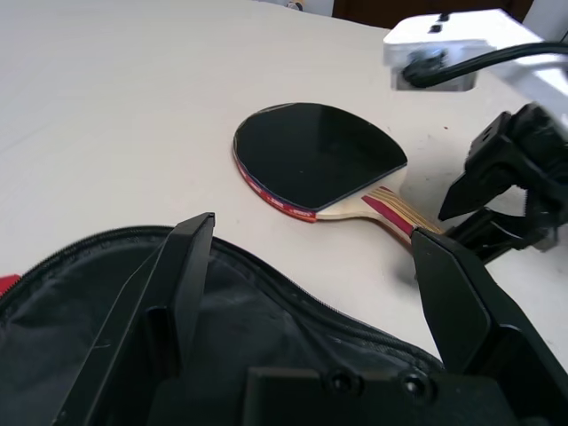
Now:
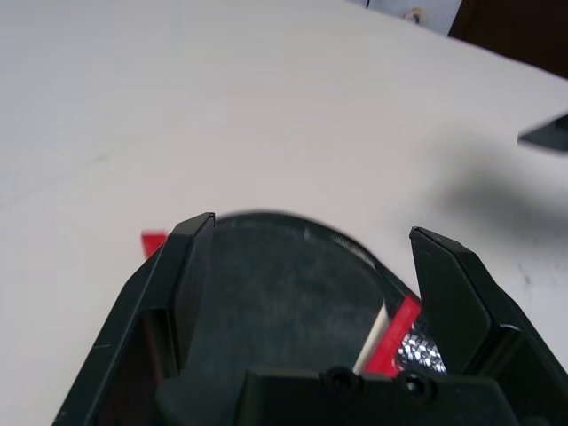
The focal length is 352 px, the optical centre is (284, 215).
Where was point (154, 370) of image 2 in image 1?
on the gripper
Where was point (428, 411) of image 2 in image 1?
on the gripper
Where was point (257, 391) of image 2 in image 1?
on the gripper
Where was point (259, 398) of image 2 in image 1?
on the gripper
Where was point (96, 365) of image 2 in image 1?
on the gripper
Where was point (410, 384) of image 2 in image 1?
on the gripper
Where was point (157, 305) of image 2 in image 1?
on the gripper
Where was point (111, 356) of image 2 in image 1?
on the gripper
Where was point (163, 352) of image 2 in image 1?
on the gripper
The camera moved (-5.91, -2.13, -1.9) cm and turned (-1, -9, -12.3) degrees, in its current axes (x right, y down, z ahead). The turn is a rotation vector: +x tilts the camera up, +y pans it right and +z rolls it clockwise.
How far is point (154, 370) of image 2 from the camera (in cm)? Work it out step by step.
Same point in image 1: it moves with the camera, so can't triangulate
Depth by eye ≈ 8.3 cm
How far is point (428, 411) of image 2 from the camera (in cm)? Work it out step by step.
Same point in image 1: it moves with the camera, so can't triangulate
Depth by eye ≈ 5.5 cm
